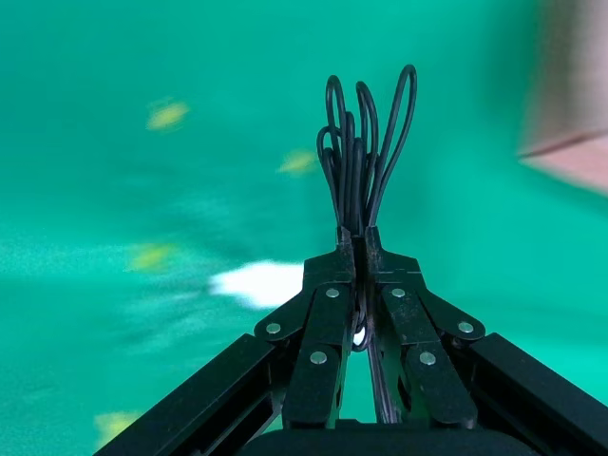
Point column 35, row 257 has a depth from the camera of 20.7 centimeters.
The range from the camera to point column 237, row 326 is 22.1 centimeters.
From where the picture was taken, point column 111, row 229 is about 21.3 centimeters away.
The actual distance between point column 101, row 108 and point column 62, row 255 is close to 7.4 centimeters.
The camera is separated from point column 101, row 108 by 21.1 centimeters.
Point column 62, row 255 is at a depth of 20.9 centimeters.
In this image, the depth of point column 530, row 281 is roughly 24.5 centimeters.
